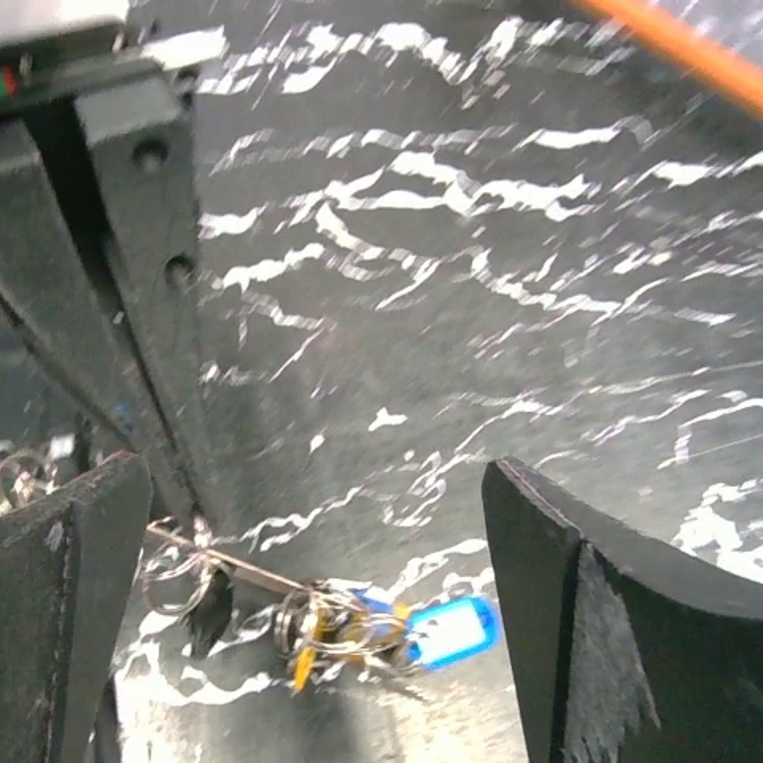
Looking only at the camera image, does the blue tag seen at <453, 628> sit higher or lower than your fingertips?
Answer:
Lower.
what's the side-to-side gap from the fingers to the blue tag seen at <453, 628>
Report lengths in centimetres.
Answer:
Right 5.1 centimeters.
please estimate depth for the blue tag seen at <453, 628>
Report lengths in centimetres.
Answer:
28.3 centimeters.
